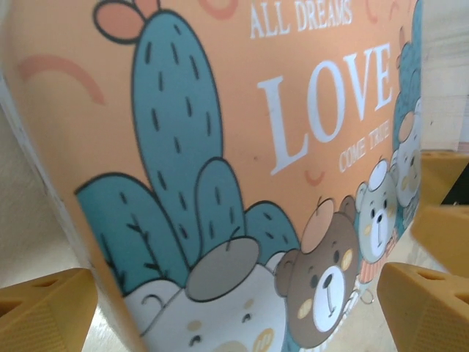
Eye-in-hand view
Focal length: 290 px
I'd like to know the vertical offset, gripper frame, from my fingers' line to the bear-picture tin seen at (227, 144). (in cm) Round it. Write numbers in words.
Five centimetres up

